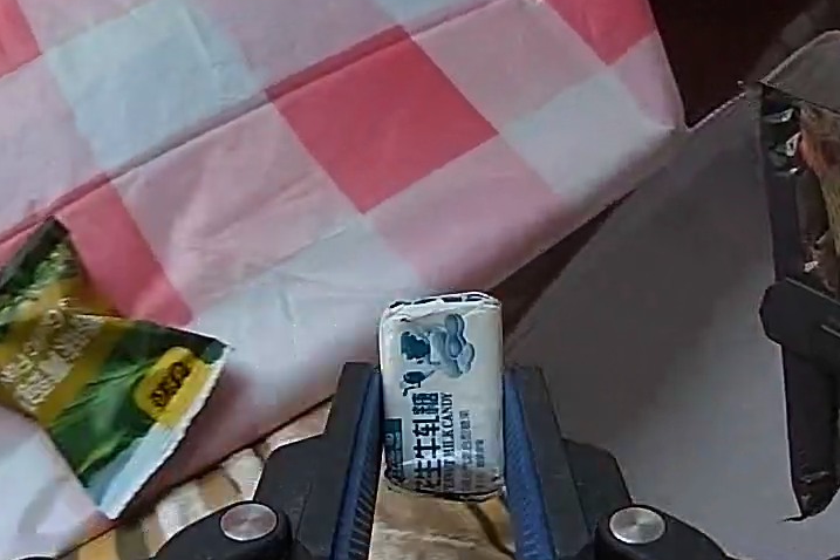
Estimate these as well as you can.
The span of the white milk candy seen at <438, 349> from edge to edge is 1.9 centimetres.
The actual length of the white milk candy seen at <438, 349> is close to 3.3 centimetres.
